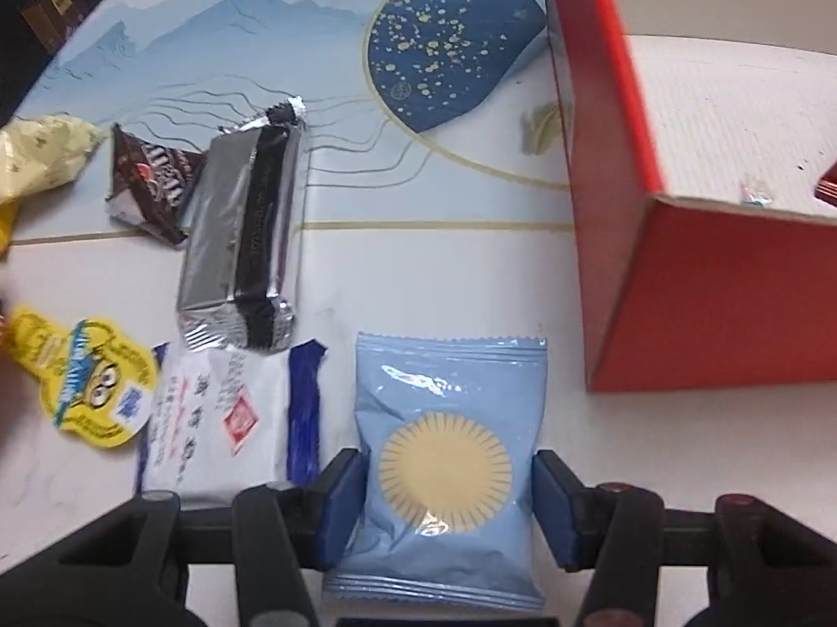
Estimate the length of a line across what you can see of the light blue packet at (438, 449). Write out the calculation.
Physical size ≈ 6.5 cm
Endpoints: (434, 602), (441, 340)
Apparent size = √((441 - 434)² + (602 - 340)²) = 262 px
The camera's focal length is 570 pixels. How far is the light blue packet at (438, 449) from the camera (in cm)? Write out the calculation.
Distance = focal length × physical size / apparent size = 570 × 6.5 / 262 = 14.1 cm
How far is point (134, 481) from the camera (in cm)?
19.4
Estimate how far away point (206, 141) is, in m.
0.278
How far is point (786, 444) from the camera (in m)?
0.178
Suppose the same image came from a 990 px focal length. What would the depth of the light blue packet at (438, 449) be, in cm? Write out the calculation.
Distance = focal length × physical size / apparent size = 990 × 6.5 / 262 = 24.6 cm
